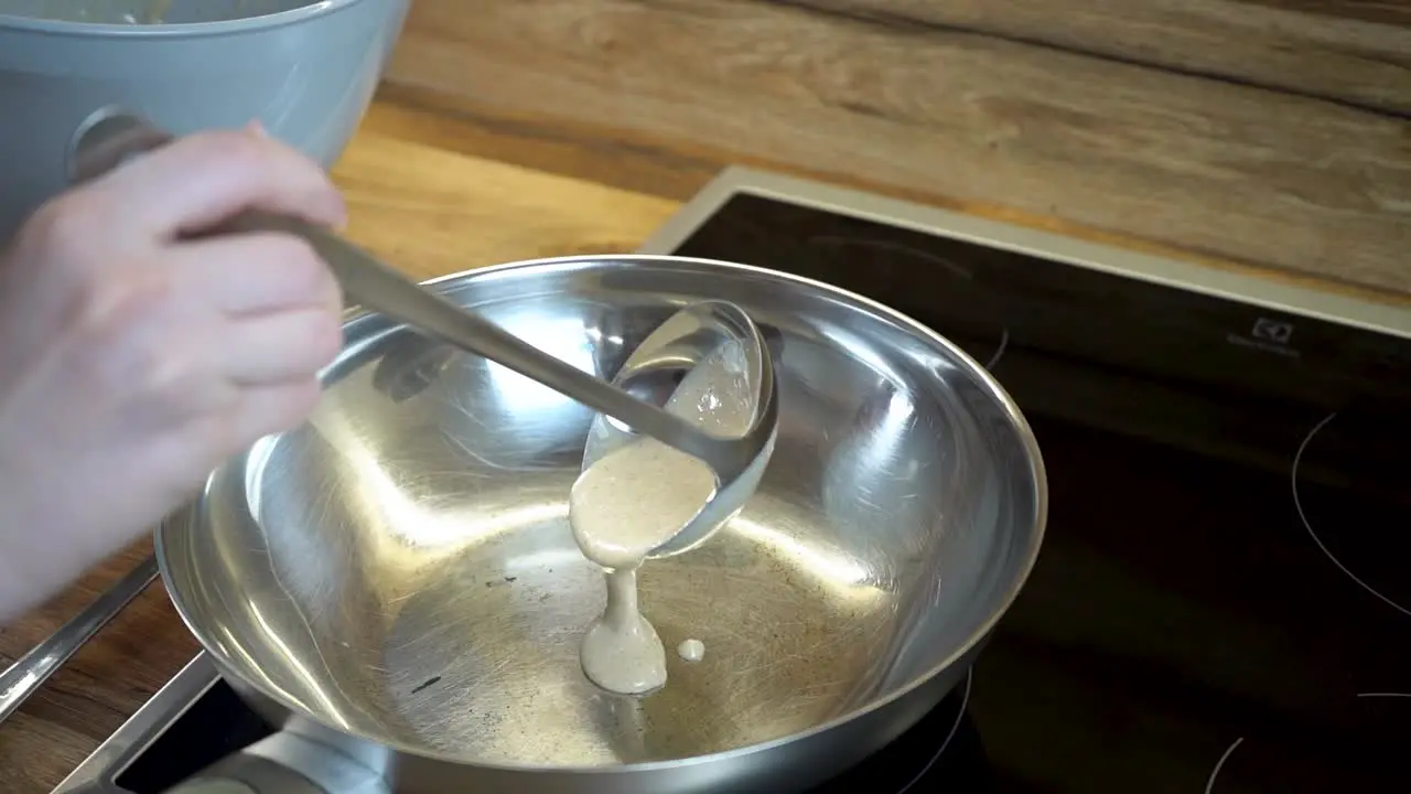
The distance of the metal utensil located at (470, 330) from the stainless steel pan located at (497, 589) is about 0.168 m.
The distance from the camera to the stainless steel pan located at (497, 589) is 0.736 m.
